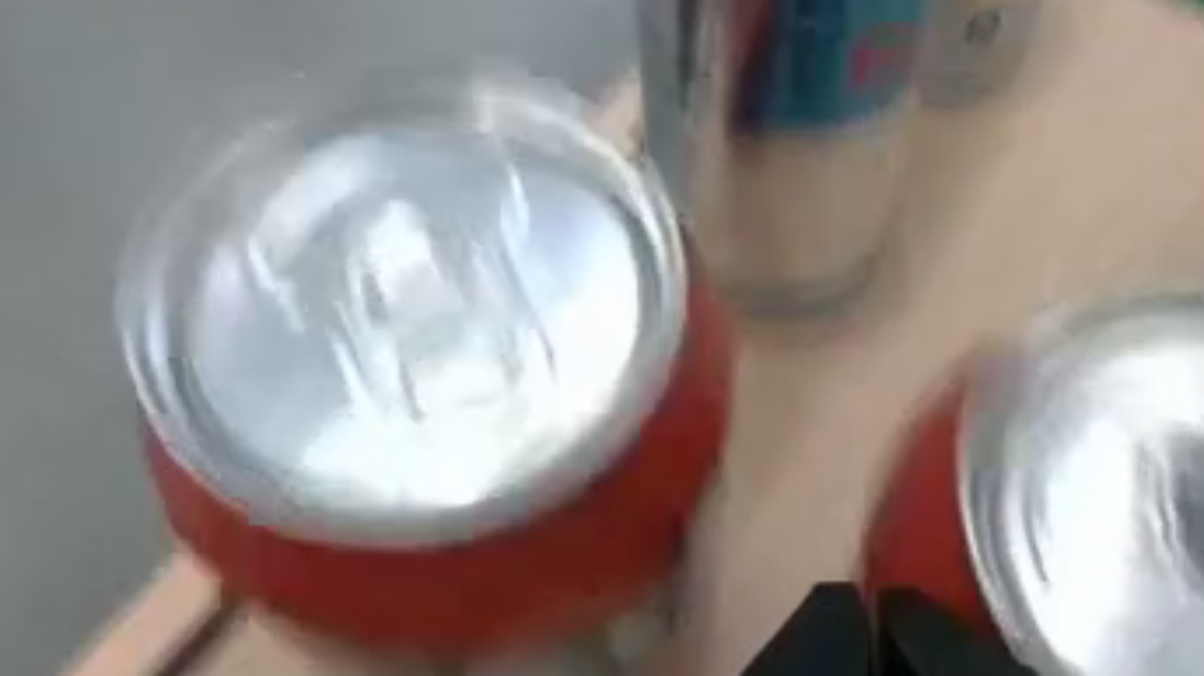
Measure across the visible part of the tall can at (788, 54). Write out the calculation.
Physical span ≈ 4.7 cm
Edges: (642, 54), (915, 54)
Span in the image = 915 - 642 = 273 px
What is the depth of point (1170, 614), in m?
0.104
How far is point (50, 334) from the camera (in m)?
1.132
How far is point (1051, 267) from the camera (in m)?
0.269
